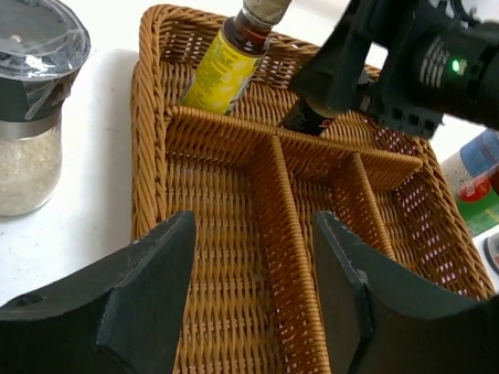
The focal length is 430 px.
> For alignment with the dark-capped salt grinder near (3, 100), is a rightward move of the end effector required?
no
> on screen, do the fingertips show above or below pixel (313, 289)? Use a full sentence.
The fingertips appear above pixel (313, 289) in the photo.
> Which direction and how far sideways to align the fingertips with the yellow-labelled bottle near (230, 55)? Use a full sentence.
The left/right displacement of the yellow-labelled bottle near (230, 55) relative to the tool tip is 2.0 centimeters to the left.
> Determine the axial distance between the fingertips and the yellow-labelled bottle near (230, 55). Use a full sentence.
The along-axis distance from the fingertips to the yellow-labelled bottle near (230, 55) works out to 17.4 centimeters.
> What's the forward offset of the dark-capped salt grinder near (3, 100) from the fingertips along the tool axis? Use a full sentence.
The forward distance from the fingertips along the tool axis to the dark-capped salt grinder near (3, 100) is 6.5 centimeters.
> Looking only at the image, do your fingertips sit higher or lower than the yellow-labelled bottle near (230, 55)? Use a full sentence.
In the image, the fingertips appear lower than the yellow-labelled bottle near (230, 55).
